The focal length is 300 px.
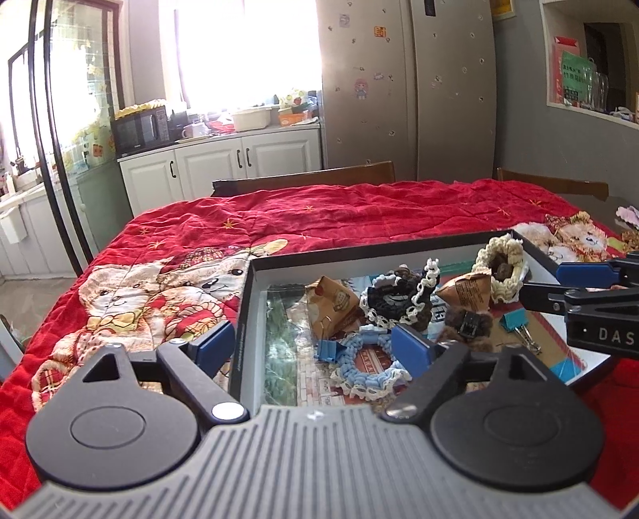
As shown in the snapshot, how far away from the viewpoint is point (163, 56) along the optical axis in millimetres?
1627

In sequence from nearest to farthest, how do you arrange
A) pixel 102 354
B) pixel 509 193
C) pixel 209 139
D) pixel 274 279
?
pixel 102 354, pixel 274 279, pixel 509 193, pixel 209 139

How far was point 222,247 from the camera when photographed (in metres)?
0.411

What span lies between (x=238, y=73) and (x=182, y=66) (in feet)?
1.543

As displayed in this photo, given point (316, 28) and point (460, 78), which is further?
point (460, 78)

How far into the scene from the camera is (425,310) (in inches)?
8.96

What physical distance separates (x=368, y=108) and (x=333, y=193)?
3.030ft

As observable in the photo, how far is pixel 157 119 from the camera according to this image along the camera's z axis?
1546 mm

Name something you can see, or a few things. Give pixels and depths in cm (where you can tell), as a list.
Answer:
- brown fuzzy hair clip (467, 321): 20.3 cm
- light blue crocheted scrunchie (369, 369)
- cream scrunchie (501, 266): 25.5 cm
- red bear-print quilt (168, 256): 39.6 cm
- shallow black tray (244, 315): 23.4 cm
- brown paper packet (332, 305): 23.3 cm

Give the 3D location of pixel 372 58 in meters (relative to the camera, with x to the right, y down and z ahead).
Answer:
(0.252, -0.885, 1.125)

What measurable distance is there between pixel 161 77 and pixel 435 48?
6.126ft

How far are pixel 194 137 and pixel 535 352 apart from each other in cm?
196.6

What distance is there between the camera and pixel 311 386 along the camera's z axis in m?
0.201

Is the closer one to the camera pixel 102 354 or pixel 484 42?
pixel 102 354

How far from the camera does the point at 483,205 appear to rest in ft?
1.545

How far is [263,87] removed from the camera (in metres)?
1.886

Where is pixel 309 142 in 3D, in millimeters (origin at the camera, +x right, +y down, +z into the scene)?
(-42, -654, 1661)

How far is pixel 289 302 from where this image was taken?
0.931ft
